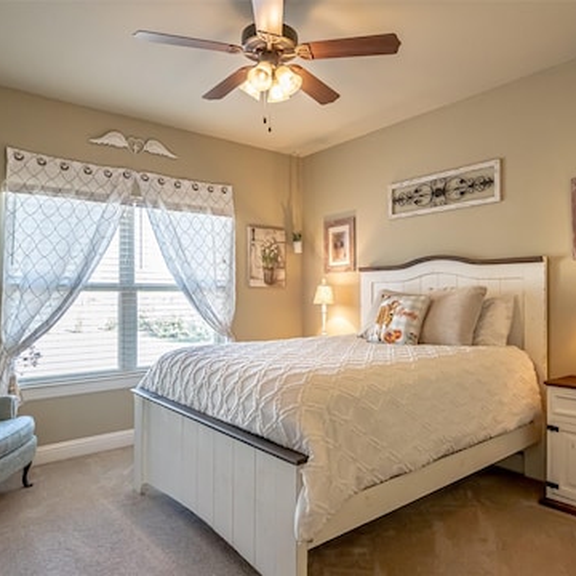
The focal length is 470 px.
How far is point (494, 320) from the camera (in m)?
3.062
